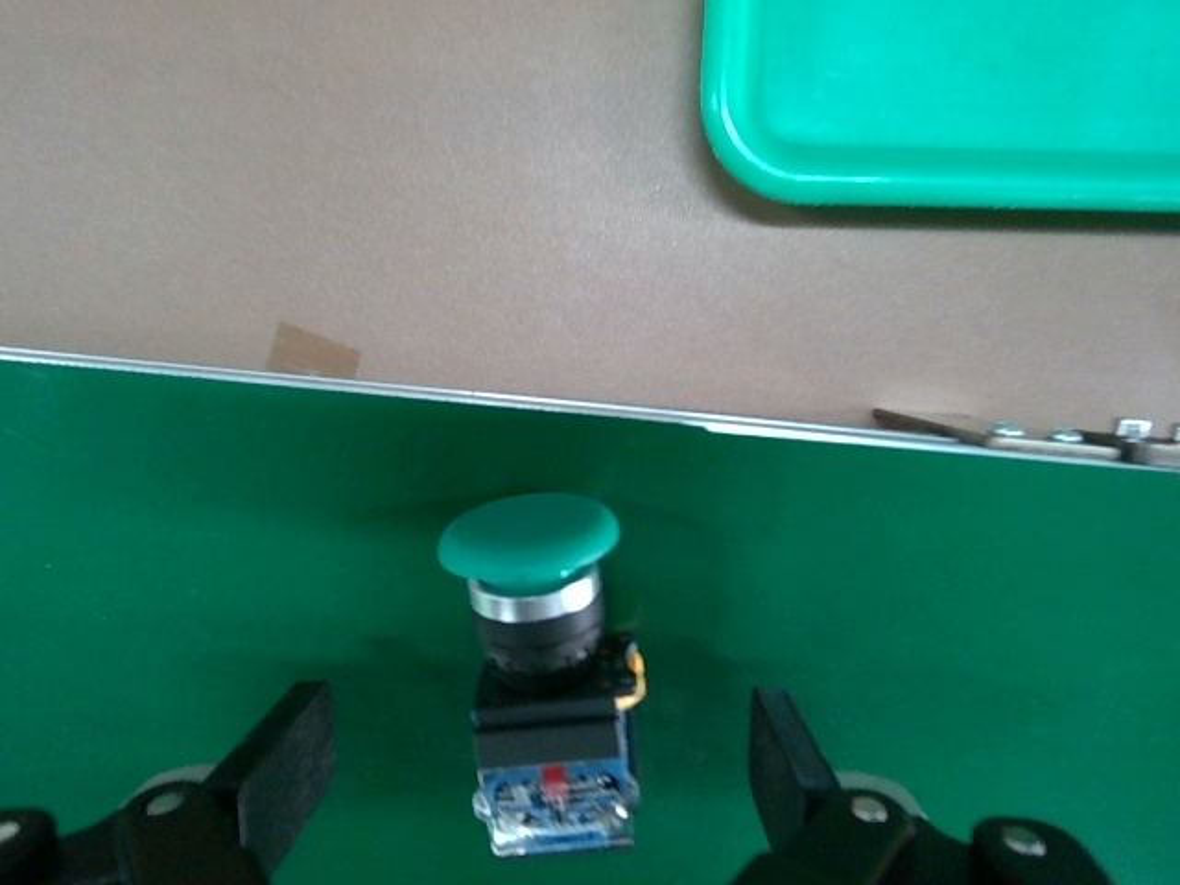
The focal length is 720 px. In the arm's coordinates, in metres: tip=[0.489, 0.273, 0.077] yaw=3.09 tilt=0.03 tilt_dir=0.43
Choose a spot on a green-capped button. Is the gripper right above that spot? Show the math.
Green-capped button: at (531, 629)
Spot straight below the gripper: (547, 705)
Error right in the picture ≈ -0.002 m
Error up in the picture ≈ 0.022 m
Picture right, in the arm's axes = (cos(yaw), sin(yaw)) = (cos(3.09), sin(3.09)) = (-0.999, 0.052)
Picture up, in the arm's axes = (-sin(yaw), cos(yaw)) = (-0.052, -0.999)
Move = error right × picture right + error up × picture up = -0.002 × (-0.999, 0.052) + 0.022 × (-0.052, -0.999) = (0.001, -0.022) m
New position = tip + move = (0.489, 0.273) + (0.001, -0.022) = (0.490, 0.251) m
Length of the move = √(0.001² + (-0.022)²) = 0.022 m
Lined up (within 0.02 m)? 0.022 ≥ 0.02, so no
